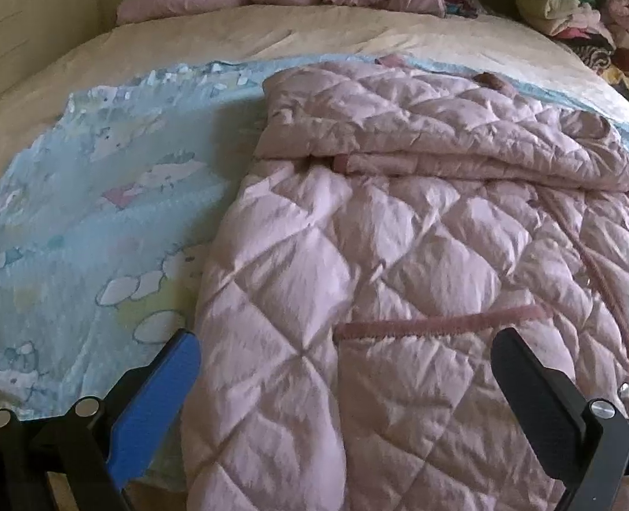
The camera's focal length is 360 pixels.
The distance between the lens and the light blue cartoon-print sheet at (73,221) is 0.300 meters.
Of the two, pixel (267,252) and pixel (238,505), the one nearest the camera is pixel (238,505).
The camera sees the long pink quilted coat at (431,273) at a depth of 0.223 meters.
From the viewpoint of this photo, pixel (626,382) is 0.159 meters away.
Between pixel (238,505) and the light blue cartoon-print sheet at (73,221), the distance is 0.304 meters.
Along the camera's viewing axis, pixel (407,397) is 0.167 meters out.
